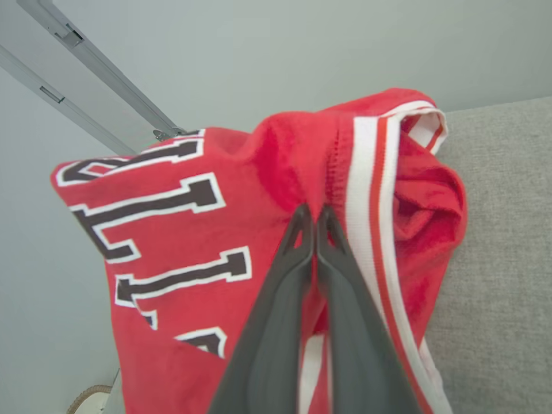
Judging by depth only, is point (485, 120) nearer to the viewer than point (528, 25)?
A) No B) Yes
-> B
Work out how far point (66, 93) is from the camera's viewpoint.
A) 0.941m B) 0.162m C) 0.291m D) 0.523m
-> D
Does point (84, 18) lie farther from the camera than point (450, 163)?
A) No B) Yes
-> B
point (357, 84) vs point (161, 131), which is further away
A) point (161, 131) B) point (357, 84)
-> A
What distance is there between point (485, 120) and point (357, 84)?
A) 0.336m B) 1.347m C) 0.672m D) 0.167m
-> A
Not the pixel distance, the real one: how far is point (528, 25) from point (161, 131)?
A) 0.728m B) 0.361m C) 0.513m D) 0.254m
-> A
